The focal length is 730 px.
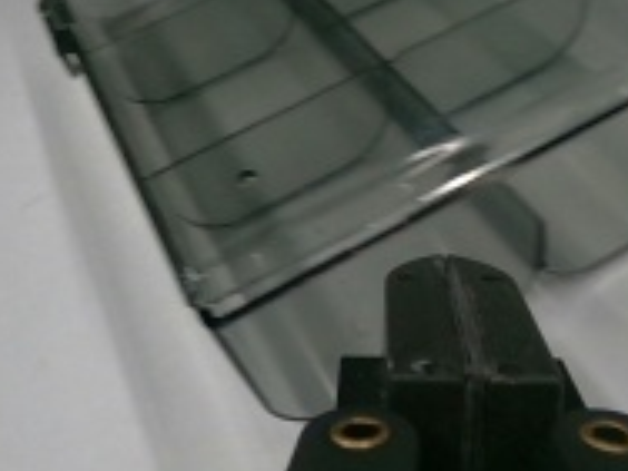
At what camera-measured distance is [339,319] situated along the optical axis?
12.2cm

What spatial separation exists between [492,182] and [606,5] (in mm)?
87

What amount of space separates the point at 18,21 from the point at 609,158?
238mm

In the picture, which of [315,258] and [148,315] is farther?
[148,315]

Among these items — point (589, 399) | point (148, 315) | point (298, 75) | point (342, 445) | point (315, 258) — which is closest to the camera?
point (342, 445)

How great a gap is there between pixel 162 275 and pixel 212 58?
0.080 m

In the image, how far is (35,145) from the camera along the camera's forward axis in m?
0.232

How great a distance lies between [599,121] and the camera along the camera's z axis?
119 mm

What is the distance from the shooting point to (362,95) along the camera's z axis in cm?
19.7

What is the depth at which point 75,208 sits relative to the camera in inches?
8.20

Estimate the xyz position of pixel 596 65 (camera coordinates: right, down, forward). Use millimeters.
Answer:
(75, -45, 188)

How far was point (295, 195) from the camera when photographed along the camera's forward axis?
0.603ft

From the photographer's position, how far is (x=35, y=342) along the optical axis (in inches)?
7.08

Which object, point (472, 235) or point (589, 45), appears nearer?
point (472, 235)

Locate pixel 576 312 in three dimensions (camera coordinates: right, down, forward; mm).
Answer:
(55, 16, 149)

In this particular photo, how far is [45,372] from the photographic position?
0.568ft

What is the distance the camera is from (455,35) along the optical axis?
8.28 inches

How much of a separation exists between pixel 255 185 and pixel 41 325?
0.063 m

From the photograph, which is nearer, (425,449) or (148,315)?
(425,449)

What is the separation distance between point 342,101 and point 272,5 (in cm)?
5.5

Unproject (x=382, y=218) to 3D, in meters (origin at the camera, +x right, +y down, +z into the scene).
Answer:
(0.011, -0.003, 0.114)

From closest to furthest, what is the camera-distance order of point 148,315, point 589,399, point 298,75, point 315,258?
point 315,258
point 589,399
point 148,315
point 298,75

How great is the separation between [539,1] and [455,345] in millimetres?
153
